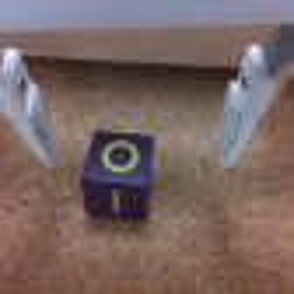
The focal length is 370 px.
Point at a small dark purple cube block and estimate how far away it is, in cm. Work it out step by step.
Position in the image: (117, 180)
Endpoints: (112, 214), (120, 133)
Size in pixels = sqrt((120 - 112)^2 + (214 - 133)^2) = 81 px
Real size ≈ 4.4 cm
Distance from the camera = focal length * real size / size in pixels = 370 * 4.4 / 81 = 20.1 cm
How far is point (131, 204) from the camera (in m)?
0.197
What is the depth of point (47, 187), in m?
0.222
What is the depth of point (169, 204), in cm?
21.7
